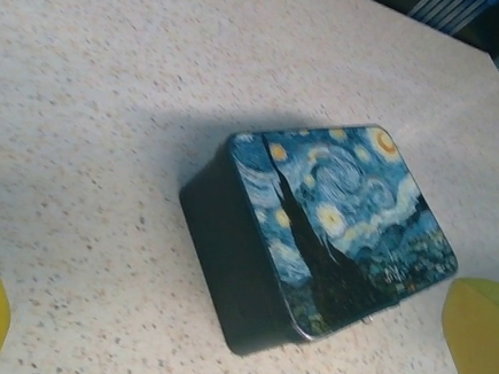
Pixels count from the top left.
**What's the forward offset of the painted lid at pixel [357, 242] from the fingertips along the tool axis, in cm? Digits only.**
16.1

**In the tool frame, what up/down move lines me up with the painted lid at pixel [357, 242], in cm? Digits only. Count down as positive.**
12.0

